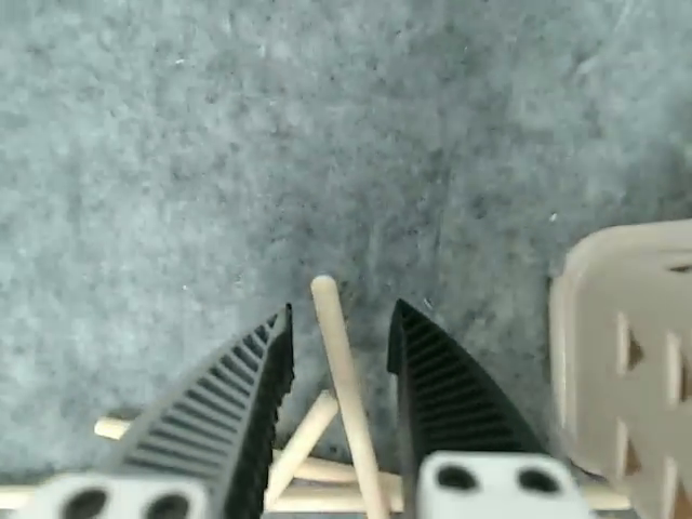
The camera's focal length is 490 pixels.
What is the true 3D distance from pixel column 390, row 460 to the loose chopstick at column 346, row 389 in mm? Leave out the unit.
40
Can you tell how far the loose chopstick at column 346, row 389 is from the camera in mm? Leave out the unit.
129
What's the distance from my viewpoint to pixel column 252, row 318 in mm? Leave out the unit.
144
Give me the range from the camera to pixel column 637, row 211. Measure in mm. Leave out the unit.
141
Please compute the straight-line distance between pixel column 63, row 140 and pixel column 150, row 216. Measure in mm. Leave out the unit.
31
